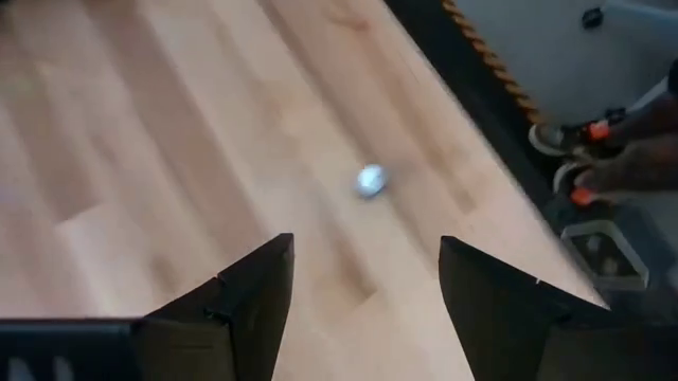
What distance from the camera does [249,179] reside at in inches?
10.68

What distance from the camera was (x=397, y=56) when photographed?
0.978 ft

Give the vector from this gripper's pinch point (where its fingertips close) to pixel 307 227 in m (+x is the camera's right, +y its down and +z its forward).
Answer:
(-0.036, 0.007, 0.155)

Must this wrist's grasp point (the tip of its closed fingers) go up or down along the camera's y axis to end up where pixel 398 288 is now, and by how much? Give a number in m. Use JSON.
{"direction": "down", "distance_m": 0.052}

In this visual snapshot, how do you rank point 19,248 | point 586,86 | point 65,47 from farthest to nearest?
1. point 586,86
2. point 65,47
3. point 19,248

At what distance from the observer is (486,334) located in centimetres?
7.6

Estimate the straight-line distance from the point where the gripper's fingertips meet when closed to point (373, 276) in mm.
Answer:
155

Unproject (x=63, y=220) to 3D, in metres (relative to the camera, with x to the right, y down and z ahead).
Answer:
(-0.214, 0.021, 0.261)

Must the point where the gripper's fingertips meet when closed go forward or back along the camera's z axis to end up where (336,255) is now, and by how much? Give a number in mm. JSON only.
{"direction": "forward", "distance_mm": 151}

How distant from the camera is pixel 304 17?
305mm

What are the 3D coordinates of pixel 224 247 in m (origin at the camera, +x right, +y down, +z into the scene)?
(-0.089, 0.041, 0.260)

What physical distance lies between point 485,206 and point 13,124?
1.269ft

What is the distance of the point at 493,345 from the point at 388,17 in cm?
30.1

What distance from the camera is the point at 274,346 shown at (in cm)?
8.7

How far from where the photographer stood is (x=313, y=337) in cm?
24.8

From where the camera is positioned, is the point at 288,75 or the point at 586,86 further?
the point at 586,86

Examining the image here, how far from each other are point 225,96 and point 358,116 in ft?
0.370

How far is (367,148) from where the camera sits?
27.9 centimetres

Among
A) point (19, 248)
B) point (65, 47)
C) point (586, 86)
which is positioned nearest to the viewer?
point (19, 248)

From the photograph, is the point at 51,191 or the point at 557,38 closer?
the point at 51,191

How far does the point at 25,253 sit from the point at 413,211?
0.969 ft

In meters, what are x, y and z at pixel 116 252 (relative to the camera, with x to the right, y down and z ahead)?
(-0.171, 0.045, 0.257)

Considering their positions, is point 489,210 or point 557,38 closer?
point 489,210

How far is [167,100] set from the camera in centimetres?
28.4

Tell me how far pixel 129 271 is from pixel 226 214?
0.268 ft

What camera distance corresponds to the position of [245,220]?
265 mm

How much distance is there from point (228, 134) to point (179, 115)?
0.146 ft
